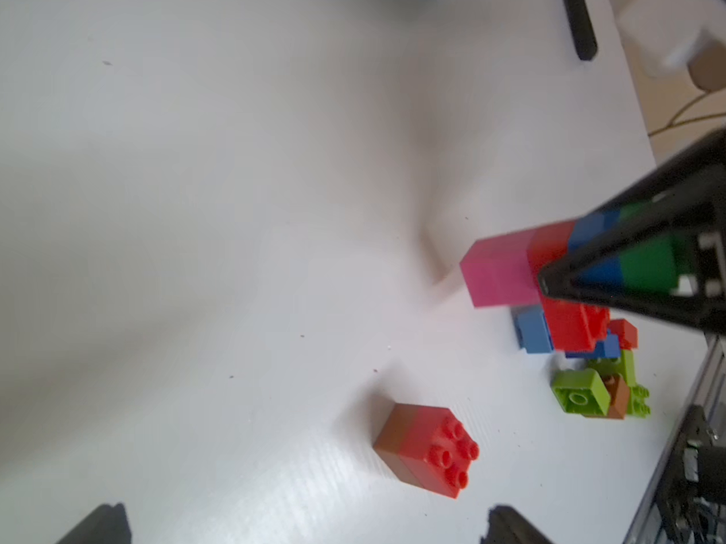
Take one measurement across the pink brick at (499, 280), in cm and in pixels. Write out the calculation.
Real span ≈ 4.2 cm
Edge pixels: (498, 235), (501, 305)
Apparent span = √((501 − 498)² + (305 − 235)²) = 70 px
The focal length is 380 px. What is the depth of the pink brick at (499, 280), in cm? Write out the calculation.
Depth = focal length × real span / apparent span = 380 × 4.2 / 70 = 22.8 cm
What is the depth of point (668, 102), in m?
0.60
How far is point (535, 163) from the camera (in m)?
0.37
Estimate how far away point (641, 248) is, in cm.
18.2
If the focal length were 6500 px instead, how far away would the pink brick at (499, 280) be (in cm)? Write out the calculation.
Depth = focal length × real span / apparent span = 6500 × 4.2 / 70 = 390.0 cm
